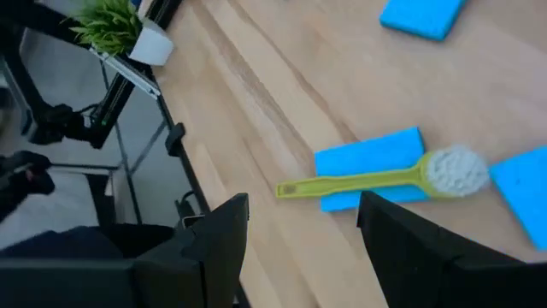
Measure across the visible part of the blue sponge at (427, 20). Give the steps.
Physical size ≈ 6.2 cm
Opposite edges: (380, 20), (454, 20)
Size in the image = 454 - 380 = 74 px
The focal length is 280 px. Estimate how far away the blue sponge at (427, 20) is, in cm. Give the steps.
Distance from the camera = focal length · physical size / size in the image = 280 · 6.2 / 74 = 23.5 cm
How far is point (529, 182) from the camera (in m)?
0.184
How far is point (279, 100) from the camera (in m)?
0.352
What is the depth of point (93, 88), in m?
3.107
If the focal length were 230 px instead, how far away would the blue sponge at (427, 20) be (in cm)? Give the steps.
Distance from the camera = focal length · physical size / size in the image = 230 · 6.2 / 74 = 19.3 cm
